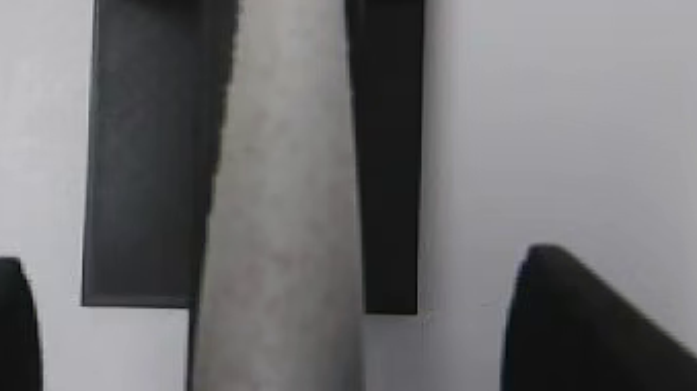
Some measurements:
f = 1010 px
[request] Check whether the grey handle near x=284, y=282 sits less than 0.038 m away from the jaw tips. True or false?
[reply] True.
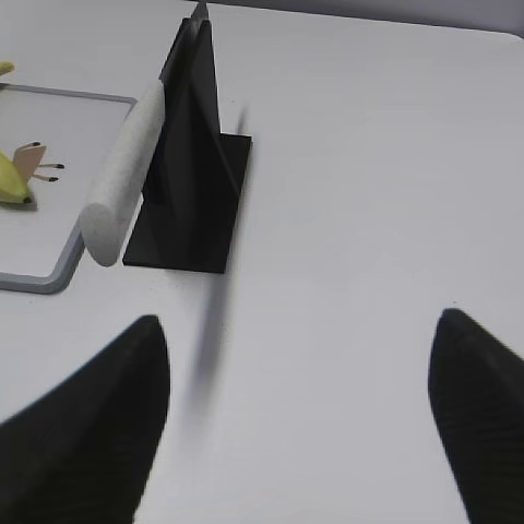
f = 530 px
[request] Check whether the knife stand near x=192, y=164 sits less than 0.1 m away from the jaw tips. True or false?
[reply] False.
